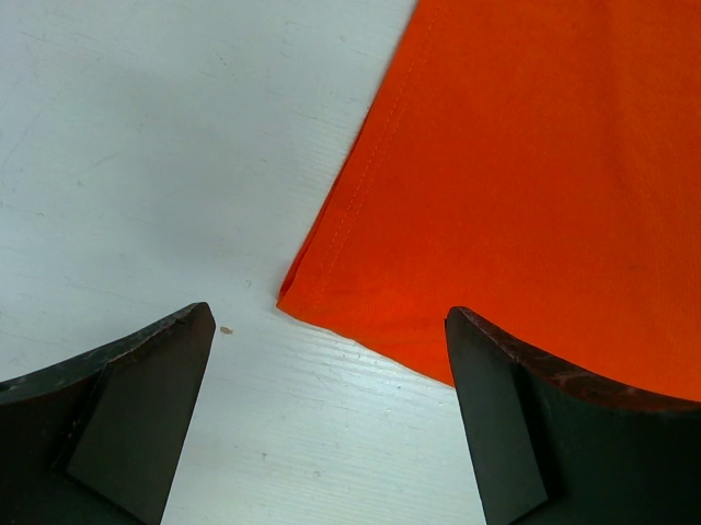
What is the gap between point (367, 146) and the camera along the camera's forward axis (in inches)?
9.08

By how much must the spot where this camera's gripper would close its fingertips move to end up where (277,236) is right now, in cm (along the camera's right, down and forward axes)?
(-3.0, -3.3, 8.5)

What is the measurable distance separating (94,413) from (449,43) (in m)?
0.232

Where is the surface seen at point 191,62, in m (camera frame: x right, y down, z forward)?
(-0.076, -0.103, 0.216)

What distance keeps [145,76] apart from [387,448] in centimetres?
24.9

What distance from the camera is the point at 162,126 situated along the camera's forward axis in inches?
8.62

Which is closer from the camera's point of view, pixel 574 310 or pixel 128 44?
pixel 128 44

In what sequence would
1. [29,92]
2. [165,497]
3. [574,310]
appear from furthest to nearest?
1. [574,310]
2. [29,92]
3. [165,497]

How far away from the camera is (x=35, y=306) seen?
22.6 centimetres

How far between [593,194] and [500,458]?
207 millimetres

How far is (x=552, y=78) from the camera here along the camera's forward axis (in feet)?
0.778

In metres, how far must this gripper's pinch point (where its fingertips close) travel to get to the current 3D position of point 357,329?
0.099

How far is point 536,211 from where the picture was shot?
24.8cm

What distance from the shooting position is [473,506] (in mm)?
278

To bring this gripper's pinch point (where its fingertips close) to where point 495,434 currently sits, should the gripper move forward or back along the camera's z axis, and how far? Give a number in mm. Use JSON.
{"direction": "back", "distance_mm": 48}

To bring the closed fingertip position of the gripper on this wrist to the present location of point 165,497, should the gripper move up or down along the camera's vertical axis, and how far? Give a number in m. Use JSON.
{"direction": "down", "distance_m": 0.046}

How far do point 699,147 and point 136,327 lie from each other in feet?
1.126

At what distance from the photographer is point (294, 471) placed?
25.9 cm

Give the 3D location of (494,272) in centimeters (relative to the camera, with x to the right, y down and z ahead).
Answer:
(8.9, 0.4, 25.2)

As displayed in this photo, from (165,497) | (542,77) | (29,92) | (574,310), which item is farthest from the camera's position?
(574,310)

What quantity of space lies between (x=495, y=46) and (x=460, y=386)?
19.1 centimetres

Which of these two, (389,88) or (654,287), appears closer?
(389,88)

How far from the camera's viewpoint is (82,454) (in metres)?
0.079

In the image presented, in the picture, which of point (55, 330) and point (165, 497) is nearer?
point (165, 497)

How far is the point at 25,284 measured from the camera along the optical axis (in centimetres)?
22.4

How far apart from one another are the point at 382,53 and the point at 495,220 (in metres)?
0.111

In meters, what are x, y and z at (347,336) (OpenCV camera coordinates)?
(0.003, 0.040, 0.246)
